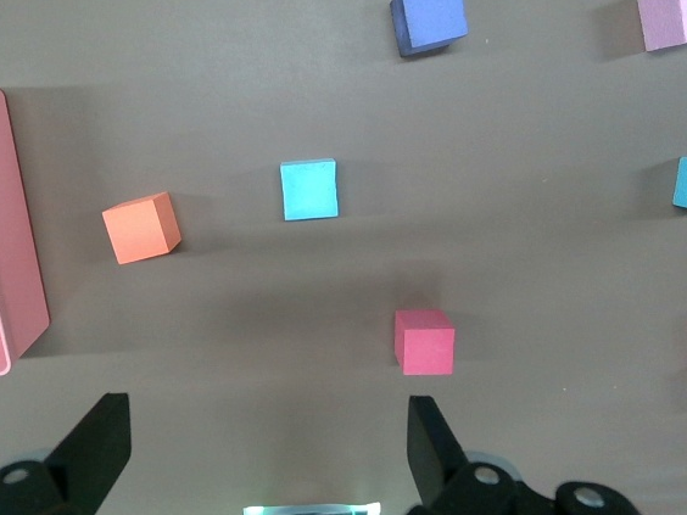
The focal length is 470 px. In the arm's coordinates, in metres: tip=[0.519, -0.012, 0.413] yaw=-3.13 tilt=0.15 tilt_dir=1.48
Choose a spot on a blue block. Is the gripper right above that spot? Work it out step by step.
Blue block: pixel (428, 10)
Spot straight below the gripper: (296, 206)
Gap right in the picture ~ 0.137 m
Gap up in the picture ~ 0.196 m
Picture right, in the arm's axes = (cos(yaw), sin(yaw)) = (cos(-3.13), sin(-3.13)) = (-1.000, -0.012)
Picture up, in the arm's axes = (-sin(yaw), cos(yaw)) = (0.012, -1.000)
Move = gap right * picture right + gap up * picture up = 0.137 * (-1.000, -0.012) + 0.196 * (0.012, -1.000) = (-0.135, -0.198) m
New position = tip + move = (0.519, -0.012) + (-0.135, -0.198) = (0.384, -0.210) m
Length of the move = sqrt((-0.135)**2 + (-0.198)**2) = 0.240 m
Lined up (within 0.02 m)? 0.240 >= 0.02, so no
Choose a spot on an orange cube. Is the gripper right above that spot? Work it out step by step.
Orange cube: pixel (141, 225)
Spot straight below the gripper: (296, 206)
Gap right in the picture ~ -0.169 m
Gap up in the picture ~ -0.017 m
Picture right, in the arm's axes = (cos(yaw), sin(yaw)) = (cos(-3.13), sin(-3.13)) = (-1.000, -0.012)
Picture up, in the arm's axes = (-sin(yaw), cos(yaw)) = (0.012, -1.000)
Move = gap right * picture right + gap up * picture up = -0.169 * (-1.000, -0.012) + (-0.017) * (0.012, -1.000) = (0.169, 0.019) m
New position = tip + move = (0.519, -0.012) + (0.169, 0.019) = (0.688, 0.007) m
Length of the move = sqrt(0.169**2 + 0.019**2) = 0.170 m
Lined up (within 0.02 m)? 0.170 >= 0.02, so no
